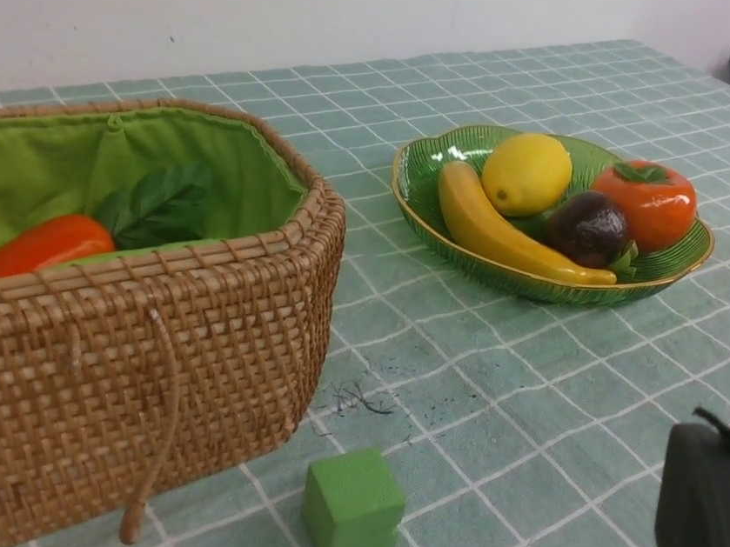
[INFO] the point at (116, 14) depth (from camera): 755 mm.
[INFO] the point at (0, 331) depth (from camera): 292 mm.
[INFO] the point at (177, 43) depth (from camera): 803 mm.
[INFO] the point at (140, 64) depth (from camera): 795 mm.
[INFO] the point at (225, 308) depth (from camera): 336 mm.
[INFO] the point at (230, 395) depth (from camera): 366 mm.
